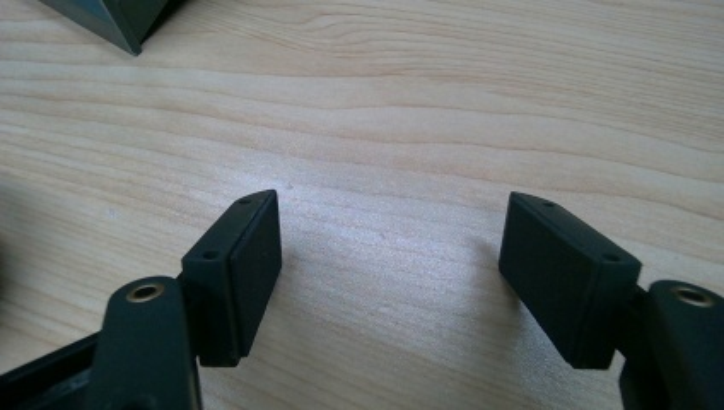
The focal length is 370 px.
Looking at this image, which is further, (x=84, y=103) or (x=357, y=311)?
(x=84, y=103)

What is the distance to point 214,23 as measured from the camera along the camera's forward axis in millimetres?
158

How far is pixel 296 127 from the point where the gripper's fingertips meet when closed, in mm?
50

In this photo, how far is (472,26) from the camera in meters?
0.160

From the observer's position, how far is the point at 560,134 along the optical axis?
0.131 meters

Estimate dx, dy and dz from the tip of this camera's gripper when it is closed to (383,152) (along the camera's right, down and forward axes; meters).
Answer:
(-0.001, -0.024, 0.013)

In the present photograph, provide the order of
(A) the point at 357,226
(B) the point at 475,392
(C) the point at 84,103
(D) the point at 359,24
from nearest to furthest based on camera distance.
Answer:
(B) the point at 475,392 < (A) the point at 357,226 < (C) the point at 84,103 < (D) the point at 359,24

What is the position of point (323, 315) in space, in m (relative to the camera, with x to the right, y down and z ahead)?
(-0.010, 0.030, 0.099)

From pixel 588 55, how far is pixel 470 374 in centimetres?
13.7

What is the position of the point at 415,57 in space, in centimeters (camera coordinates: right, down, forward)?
(2.2, -5.9, 14.9)

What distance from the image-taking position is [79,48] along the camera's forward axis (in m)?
0.150

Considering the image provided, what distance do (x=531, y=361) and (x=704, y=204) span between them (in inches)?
3.21

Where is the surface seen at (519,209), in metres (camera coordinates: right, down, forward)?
(0.036, 0.001, 0.085)

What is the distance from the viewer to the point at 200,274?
6.3 cm

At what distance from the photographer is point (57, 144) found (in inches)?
4.97

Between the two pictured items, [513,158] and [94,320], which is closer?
[94,320]

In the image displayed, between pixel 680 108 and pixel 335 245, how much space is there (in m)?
0.140

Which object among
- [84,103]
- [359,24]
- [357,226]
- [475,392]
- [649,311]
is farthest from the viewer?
[359,24]

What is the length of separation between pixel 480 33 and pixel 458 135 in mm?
59

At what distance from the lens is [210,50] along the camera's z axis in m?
0.150

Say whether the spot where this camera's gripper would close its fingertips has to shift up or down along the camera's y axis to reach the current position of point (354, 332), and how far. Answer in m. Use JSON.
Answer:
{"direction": "down", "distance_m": 0.027}

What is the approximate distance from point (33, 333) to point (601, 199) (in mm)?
168

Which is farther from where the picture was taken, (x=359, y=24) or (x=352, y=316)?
(x=359, y=24)

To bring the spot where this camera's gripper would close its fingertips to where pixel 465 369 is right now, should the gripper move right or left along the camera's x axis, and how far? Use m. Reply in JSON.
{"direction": "right", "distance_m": 0.017}

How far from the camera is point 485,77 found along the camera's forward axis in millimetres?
144

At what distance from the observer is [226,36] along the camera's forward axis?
0.505ft

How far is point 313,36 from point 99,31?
8.6cm
